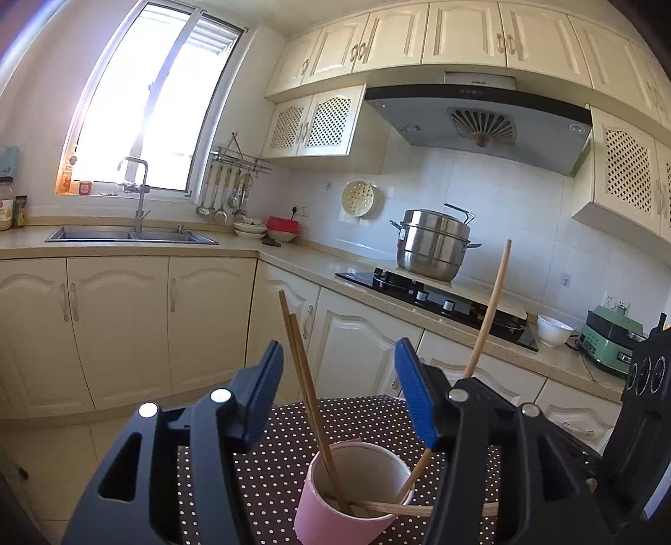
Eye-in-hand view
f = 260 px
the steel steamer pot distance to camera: 90.3 cm
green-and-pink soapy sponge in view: no
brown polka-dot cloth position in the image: 269,461
